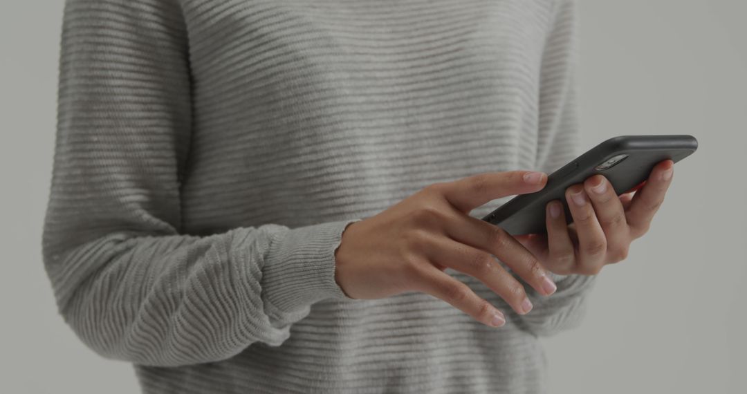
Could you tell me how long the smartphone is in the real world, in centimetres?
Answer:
14.2
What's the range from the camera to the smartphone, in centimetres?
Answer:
66.0
